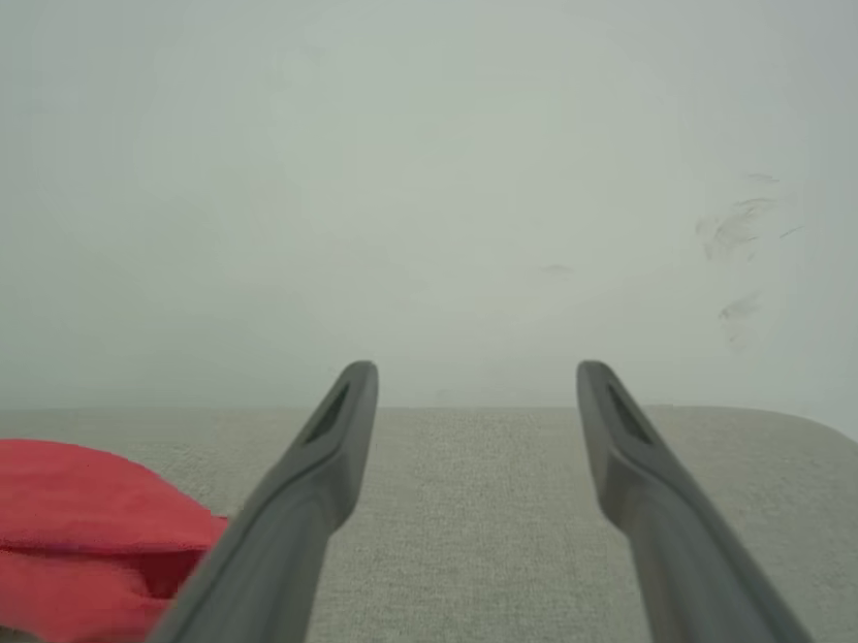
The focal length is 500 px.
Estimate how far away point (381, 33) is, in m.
0.480
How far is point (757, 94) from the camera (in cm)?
50.1
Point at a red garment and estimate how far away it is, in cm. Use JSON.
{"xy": [32, 535], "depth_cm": 18.8}
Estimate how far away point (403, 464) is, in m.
0.348
